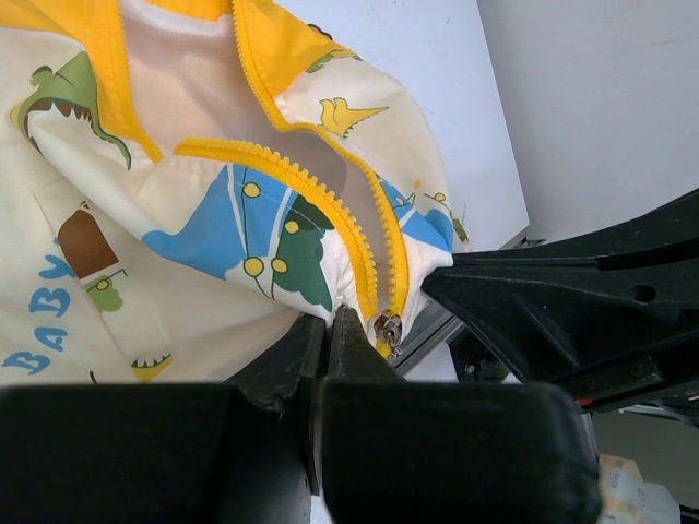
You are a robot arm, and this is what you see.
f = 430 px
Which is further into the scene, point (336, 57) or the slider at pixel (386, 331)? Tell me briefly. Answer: That's point (336, 57).
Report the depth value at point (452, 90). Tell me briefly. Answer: That's 58.7 centimetres.
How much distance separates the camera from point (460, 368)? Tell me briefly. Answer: About 50.5 centimetres from the camera.
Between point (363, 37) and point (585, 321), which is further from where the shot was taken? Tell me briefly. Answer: Point (363, 37) is the farther one.
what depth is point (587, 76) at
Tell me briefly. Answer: The camera is 65.9 centimetres from point (587, 76).
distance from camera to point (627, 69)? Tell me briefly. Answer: 62.4 centimetres from the camera.
